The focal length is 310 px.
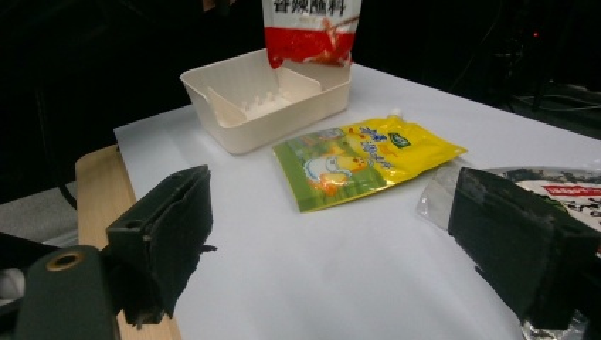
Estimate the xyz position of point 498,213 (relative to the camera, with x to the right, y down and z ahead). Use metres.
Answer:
(0.047, 0.010, 0.072)

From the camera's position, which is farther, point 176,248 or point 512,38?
point 512,38

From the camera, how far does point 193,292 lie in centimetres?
26.4

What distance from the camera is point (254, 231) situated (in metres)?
0.31

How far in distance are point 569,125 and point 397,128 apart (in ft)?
5.23

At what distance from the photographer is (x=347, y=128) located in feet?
1.40

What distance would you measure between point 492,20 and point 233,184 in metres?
1.38

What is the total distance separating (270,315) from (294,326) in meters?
0.02

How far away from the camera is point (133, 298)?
0.07 metres

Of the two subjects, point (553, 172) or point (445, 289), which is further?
point (553, 172)

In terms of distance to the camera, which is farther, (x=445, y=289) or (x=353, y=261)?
(x=353, y=261)

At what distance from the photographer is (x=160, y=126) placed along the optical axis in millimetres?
529

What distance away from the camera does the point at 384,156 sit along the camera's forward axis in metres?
0.37

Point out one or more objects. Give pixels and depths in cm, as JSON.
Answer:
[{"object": "tray", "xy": [243, 131], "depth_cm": 40.5}]

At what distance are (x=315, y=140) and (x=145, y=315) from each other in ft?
1.12

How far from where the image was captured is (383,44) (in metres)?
1.51

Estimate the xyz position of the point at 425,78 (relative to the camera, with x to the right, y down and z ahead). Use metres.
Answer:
(0.628, -0.452, 1.529)

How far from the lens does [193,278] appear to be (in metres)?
0.28
